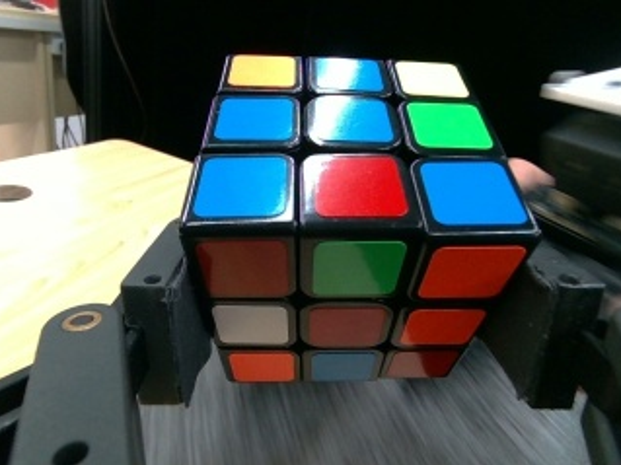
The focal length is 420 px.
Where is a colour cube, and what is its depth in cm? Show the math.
Position in the image: (361, 232)
Edge pixels: (182, 218), (532, 218)
Apparent size = 532 - 182 = 350 px
Physical size ≈ 6.3 cm
Depth = focal length * physical size / apparent size = 420 * 6.3 / 350 = 7.6 cm
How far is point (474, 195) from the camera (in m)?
0.08
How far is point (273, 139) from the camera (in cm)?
8.5
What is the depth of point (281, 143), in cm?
8.4
